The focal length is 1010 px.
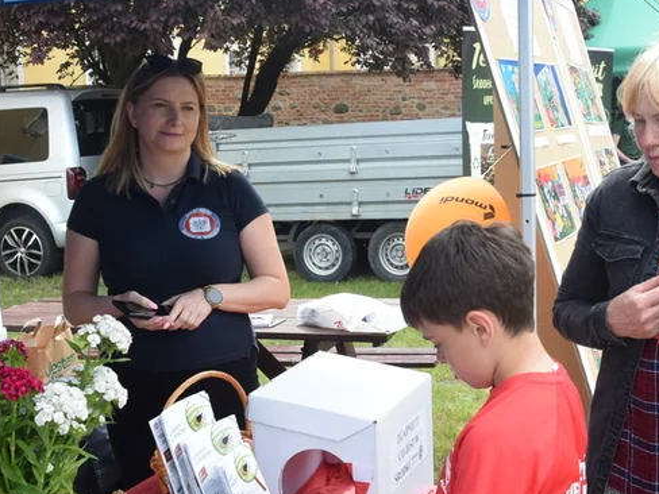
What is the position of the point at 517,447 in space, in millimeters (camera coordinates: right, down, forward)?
(274, 291, 1444)

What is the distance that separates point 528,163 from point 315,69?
17.7 m

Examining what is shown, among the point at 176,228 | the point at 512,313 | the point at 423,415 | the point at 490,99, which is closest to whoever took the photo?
the point at 512,313

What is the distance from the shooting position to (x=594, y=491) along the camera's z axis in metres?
2.13

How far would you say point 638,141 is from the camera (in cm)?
212

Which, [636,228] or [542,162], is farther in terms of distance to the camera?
[542,162]

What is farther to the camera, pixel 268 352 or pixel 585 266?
pixel 268 352

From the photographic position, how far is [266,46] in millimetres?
12752

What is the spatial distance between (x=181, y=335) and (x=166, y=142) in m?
0.51

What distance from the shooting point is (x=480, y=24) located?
3.07m

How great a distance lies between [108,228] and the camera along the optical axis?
2681 mm

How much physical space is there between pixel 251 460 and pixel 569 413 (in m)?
0.61

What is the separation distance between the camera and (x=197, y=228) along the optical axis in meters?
2.67

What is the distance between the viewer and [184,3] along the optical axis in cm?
999

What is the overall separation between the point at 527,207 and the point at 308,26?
7956mm

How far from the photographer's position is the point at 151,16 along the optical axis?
1003 cm

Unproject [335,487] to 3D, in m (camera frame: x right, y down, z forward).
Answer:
(0.01, 0.51, 2.09)

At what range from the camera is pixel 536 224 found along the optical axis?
297cm

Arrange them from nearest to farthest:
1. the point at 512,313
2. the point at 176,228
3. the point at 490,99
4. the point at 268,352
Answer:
the point at 512,313 < the point at 176,228 < the point at 268,352 < the point at 490,99

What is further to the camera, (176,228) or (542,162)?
(542,162)

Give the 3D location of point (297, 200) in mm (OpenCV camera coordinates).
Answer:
(-299, -441, 9644)

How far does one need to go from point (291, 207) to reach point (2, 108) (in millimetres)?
3155

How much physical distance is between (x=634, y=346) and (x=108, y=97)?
9098mm
